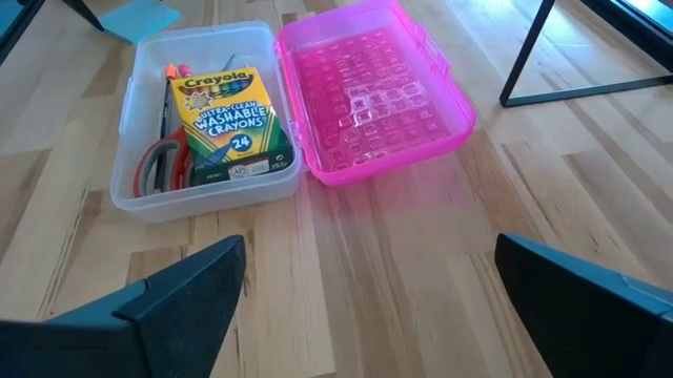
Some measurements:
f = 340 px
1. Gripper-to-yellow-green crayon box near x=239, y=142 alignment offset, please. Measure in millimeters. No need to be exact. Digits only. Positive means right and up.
[-87, 1]
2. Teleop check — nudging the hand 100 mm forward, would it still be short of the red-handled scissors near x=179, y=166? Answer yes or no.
Yes
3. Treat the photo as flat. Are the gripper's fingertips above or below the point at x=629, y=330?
Above
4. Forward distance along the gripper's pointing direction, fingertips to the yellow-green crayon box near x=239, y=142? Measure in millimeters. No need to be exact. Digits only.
152
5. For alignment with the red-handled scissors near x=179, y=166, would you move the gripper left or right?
left
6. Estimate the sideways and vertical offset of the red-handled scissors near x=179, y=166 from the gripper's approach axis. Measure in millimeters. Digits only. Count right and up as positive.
[-139, -20]
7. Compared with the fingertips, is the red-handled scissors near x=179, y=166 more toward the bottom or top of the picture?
Top
